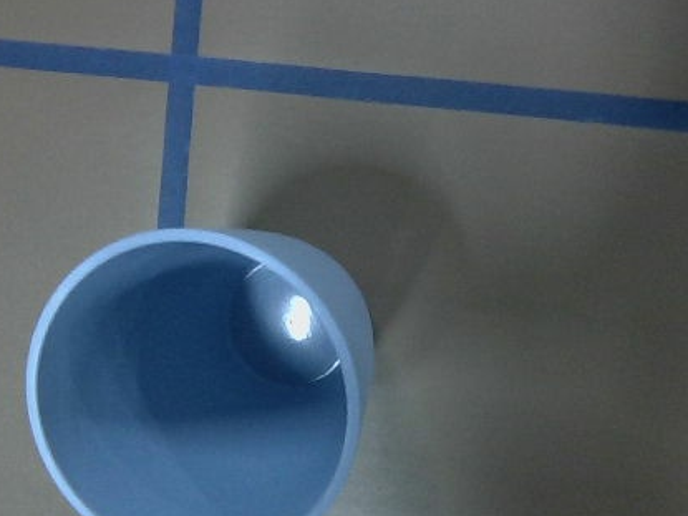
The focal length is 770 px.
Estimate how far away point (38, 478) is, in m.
0.288
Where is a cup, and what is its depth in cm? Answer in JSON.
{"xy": [203, 357], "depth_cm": 25.6}
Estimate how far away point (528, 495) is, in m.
0.260
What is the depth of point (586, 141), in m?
0.244
